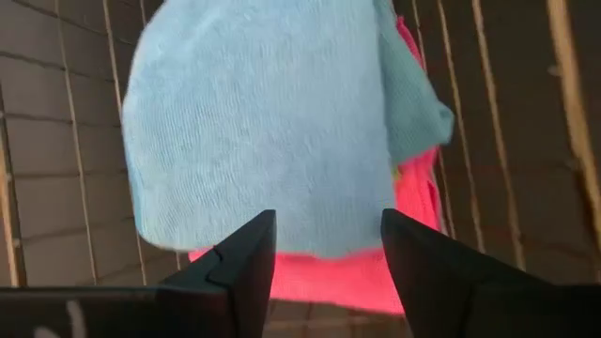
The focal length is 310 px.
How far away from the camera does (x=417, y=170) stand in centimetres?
14.2

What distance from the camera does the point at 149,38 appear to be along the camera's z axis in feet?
0.539

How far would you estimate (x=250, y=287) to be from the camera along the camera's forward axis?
2.79 inches

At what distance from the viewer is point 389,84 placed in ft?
0.436

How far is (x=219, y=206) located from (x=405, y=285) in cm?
9.2

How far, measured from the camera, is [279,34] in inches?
5.41

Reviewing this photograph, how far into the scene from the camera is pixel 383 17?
5.26 inches

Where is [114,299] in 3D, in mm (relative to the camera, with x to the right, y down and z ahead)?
(-22, 15, 35)

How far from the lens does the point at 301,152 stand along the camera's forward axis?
13.5 centimetres

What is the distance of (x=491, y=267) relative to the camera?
0.211ft

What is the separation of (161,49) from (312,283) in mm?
143

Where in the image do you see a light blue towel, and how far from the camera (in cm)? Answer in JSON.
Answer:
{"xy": [254, 122], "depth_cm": 13.9}

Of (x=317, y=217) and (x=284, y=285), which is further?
(x=284, y=285)

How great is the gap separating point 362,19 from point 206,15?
80mm

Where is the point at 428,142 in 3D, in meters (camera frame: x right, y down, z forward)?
(0.057, -0.013, 0.137)

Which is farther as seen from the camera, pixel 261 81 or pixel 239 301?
pixel 261 81

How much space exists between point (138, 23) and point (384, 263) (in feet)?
0.884

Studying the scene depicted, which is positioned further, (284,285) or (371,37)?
(284,285)
